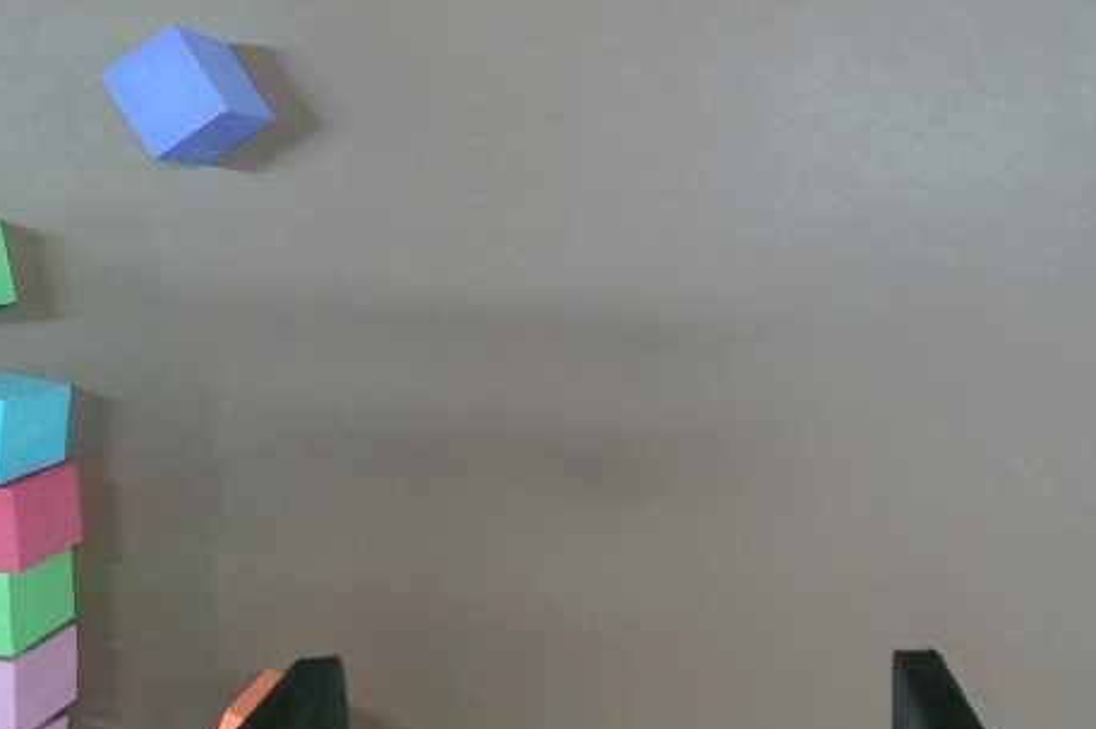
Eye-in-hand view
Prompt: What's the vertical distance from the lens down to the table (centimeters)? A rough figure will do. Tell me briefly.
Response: The lens's height over the table is 62 cm.

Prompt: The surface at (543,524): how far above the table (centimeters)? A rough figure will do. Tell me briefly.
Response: The surface at (543,524) is 0 cm above the table.

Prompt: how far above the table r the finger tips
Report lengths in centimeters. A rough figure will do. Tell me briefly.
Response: The tool tip's height over the table is 47 cm.

